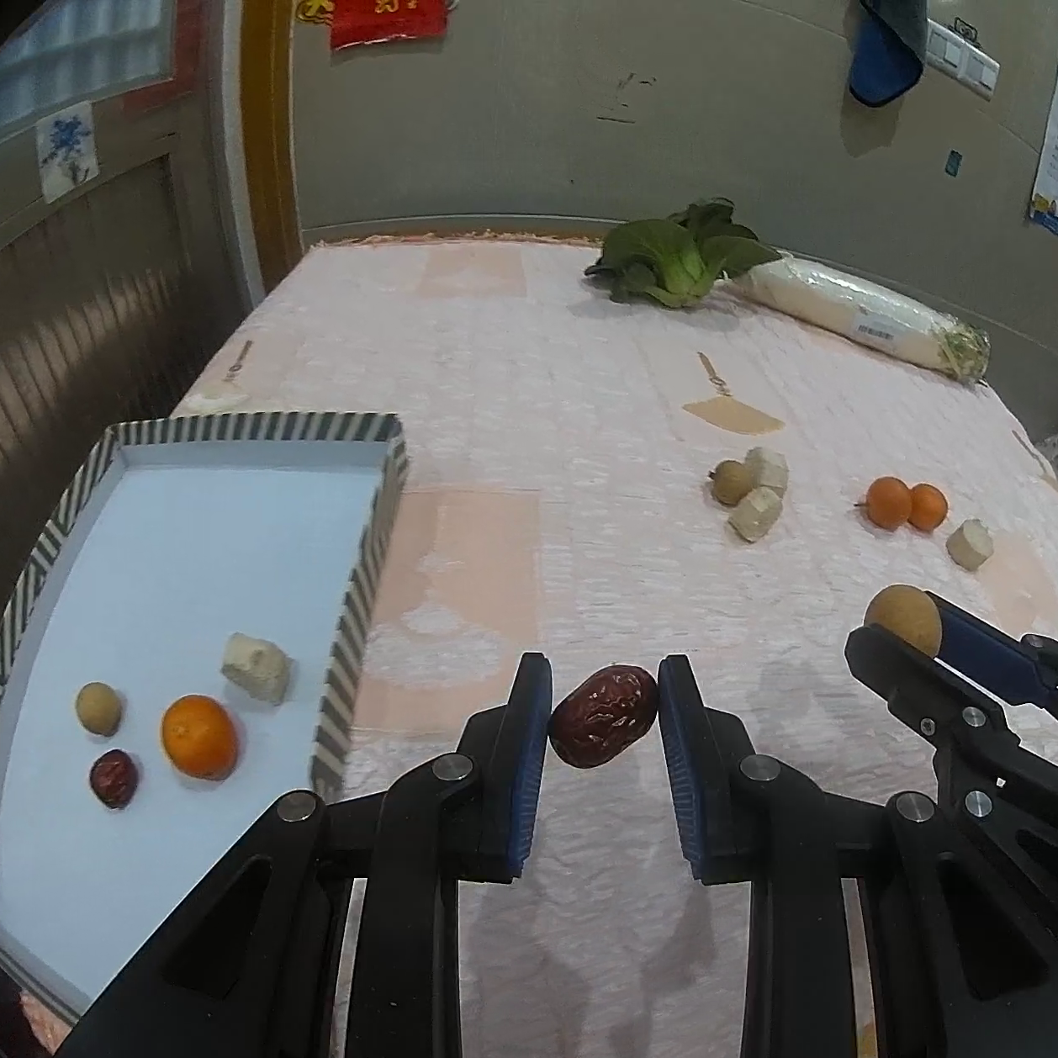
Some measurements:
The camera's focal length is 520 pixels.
Advising a photographer using on-camera flash on two matching objects: which risks being overexposed, the red date seen at (602, 728) or the pale chunk seen at (256, 669)?
=> The red date.
If the pale chunk seen at (256, 669) were pushed straight toward the red date seen at (602, 728), which way would it move from the camera's view, left or right?
=> Right.
Tapping the striped box seen at (357, 589) on its left edge sends it which way, away from the centre or toward the centre of the image?
=> Toward the centre.
Which side of the pale chunk seen at (256, 669), left or right from the camera's view, can a gripper come in from sideways with no risk of bumping the red date seen at (602, 728)?
=> Left.
